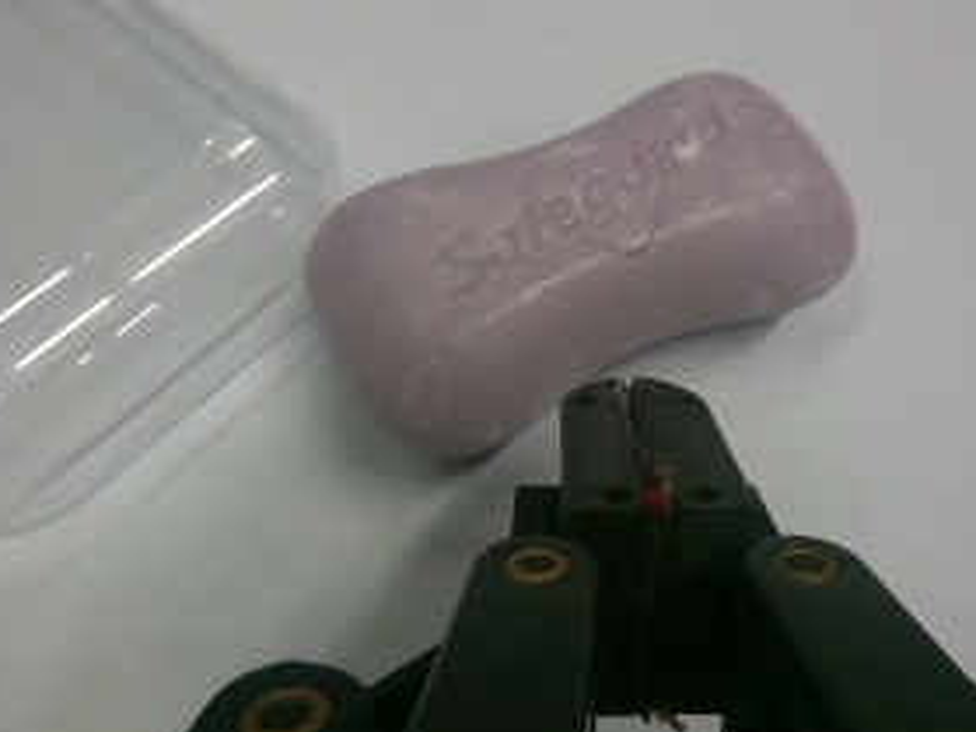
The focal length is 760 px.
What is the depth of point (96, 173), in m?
0.157
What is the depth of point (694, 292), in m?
0.128
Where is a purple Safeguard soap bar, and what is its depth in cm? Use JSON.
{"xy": [585, 253], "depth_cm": 11.9}
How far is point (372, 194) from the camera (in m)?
0.122
